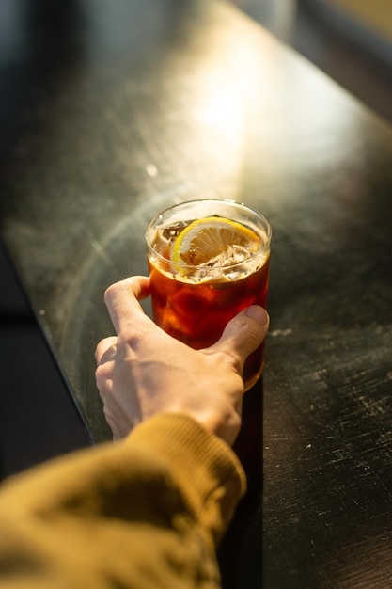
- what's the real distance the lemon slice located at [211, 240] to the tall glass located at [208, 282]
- About 0.034m
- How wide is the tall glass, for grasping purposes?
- About 0.074m
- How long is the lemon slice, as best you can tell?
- About 0.052m
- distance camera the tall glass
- About 0.614m
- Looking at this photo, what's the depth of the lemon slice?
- About 0.635m
